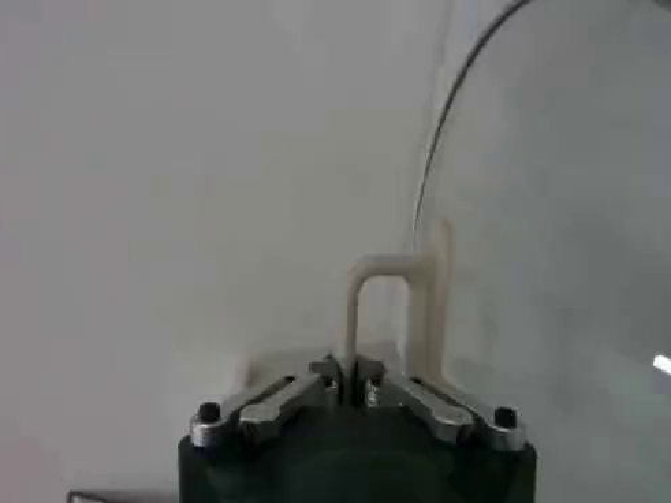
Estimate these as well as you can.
In this photo, does the spot at pixel (49, 170) lie less than 30 inches from the point the shot was taken from? True or false?

true

Range to the spot at pixel (45, 243)? In inches, please.

roughly 22.7 inches

What's the distance from my viewpoint to the spot at pixel (632, 483)? In inches, please.

roughly 8.4 inches

What's the 3D distance the spot at pixel (478, 291) to the spot at pixel (49, 170)? In inches, please.

roughly 20.5 inches

I'm trying to figure out if the spot at pixel (233, 49) or the spot at pixel (138, 387) is closer to the camera. Which?

the spot at pixel (233, 49)

